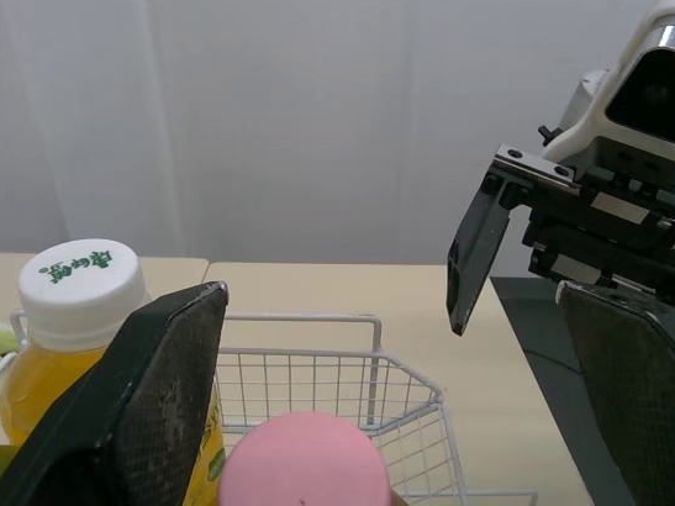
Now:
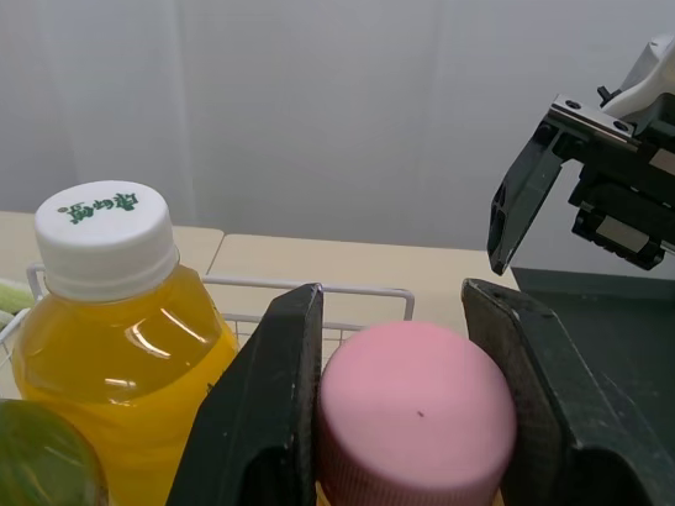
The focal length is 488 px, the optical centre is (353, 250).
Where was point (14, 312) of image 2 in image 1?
[0, 354]
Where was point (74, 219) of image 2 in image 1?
[54, 278]
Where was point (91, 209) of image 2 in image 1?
[70, 268]
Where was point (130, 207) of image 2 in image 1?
[104, 265]
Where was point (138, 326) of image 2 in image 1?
hidden
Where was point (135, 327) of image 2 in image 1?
hidden
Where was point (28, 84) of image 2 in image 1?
[11, 124]
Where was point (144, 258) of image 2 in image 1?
[119, 310]
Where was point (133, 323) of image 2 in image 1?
hidden
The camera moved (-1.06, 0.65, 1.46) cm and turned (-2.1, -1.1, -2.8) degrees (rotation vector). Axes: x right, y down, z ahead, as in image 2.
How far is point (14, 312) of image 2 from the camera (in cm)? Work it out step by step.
Same point in image 1: (0, 354)
Lens distortion: small
Without the rotation = (0, 354) rotated by (2.1, 1.1, 2.8) degrees = (12, 317)
Parallax in y = 317 − 312 = 5 px, too small to triangulate
Estimated depth ≈ 43.5 cm
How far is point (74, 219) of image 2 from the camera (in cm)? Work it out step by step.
Same point in image 1: (54, 278)
Lens distortion: small
Without the rotation = (54, 278) rotated by (2.1, 1.1, 2.8) degrees = (66, 246)
Parallax in y = 246 − 219 = 27 px
Pixels from centre = 246 − 250 = -4 px
Depth = (focal length × move down − pixels from centre × move ahead) / parallax = (488 × 0.65 − (-4) × 1.46) / 27 = (317.2 − (-5.84)) / 27 = 323.04 / 27 = 12.0 cm
